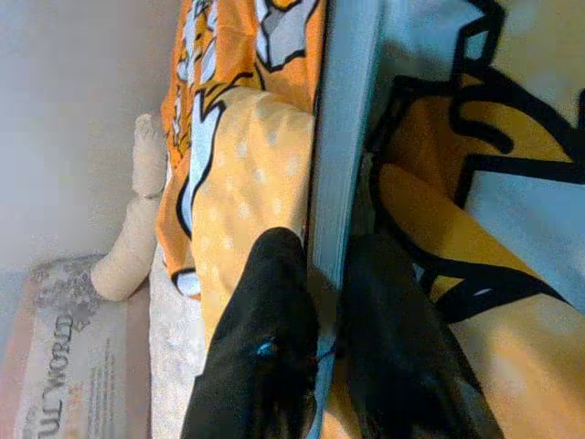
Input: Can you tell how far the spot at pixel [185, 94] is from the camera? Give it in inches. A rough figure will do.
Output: 30 inches.
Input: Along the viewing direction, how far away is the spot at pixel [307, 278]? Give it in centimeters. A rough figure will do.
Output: 8 centimeters.
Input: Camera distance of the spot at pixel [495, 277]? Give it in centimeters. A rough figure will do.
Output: 9 centimeters.
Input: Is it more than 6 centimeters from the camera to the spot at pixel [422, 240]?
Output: Yes.
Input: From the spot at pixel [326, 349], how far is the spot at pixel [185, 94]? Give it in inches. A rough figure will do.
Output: 31 inches.
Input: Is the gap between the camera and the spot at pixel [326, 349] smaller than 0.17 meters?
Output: Yes.
